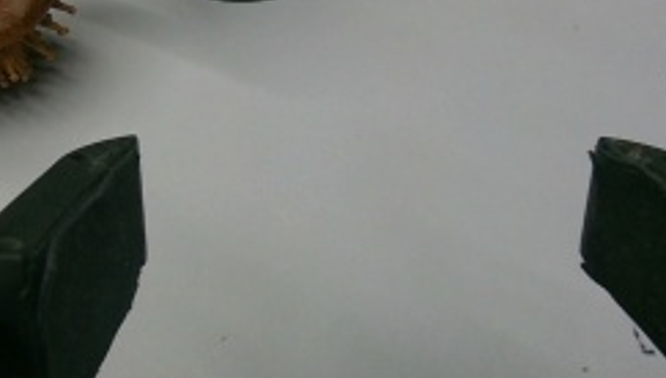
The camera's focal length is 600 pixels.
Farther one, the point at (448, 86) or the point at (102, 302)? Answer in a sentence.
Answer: That's the point at (448, 86).
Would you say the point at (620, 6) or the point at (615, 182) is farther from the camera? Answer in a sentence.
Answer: The point at (620, 6) is further.
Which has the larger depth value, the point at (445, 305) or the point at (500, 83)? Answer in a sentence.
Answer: It would be the point at (500, 83).
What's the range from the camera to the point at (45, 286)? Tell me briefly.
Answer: 6.4 centimeters, roughly.
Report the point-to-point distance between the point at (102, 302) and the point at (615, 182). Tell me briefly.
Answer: Around 7.4 centimeters, point to point.
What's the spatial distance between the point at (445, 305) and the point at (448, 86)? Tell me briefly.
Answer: 9.8 centimeters or so.
